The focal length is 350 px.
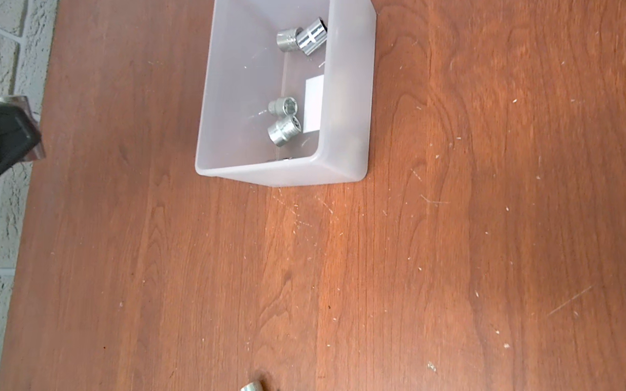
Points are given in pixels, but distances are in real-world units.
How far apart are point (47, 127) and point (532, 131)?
2.408ft

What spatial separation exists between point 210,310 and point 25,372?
1.298 ft

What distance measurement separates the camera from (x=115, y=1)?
0.592 meters

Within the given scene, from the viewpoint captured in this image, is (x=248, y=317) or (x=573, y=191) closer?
(x=573, y=191)

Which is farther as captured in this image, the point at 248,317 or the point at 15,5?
the point at 15,5

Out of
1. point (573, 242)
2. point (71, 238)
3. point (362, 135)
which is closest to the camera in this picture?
point (573, 242)

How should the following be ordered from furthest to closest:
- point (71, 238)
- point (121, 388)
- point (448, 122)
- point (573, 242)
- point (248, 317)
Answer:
point (71, 238)
point (121, 388)
point (248, 317)
point (448, 122)
point (573, 242)

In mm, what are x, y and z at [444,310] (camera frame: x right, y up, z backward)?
(83, -67, -204)

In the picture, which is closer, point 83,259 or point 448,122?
point 448,122

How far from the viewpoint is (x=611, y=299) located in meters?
0.157

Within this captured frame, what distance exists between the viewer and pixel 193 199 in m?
0.381

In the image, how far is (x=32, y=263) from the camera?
587mm

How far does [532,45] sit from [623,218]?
11.0cm

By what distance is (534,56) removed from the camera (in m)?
0.204

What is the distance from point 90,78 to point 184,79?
0.249m

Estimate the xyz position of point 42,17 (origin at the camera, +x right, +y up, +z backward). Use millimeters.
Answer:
(-526, 324, -786)

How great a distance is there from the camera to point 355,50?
0.242 meters

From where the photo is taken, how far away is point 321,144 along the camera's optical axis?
0.649 feet

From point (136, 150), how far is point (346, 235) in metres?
0.332

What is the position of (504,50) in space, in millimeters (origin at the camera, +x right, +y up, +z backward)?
(124, 87, -215)

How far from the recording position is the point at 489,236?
198 mm

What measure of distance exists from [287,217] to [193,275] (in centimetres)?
12.7

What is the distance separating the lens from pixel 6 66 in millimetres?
734
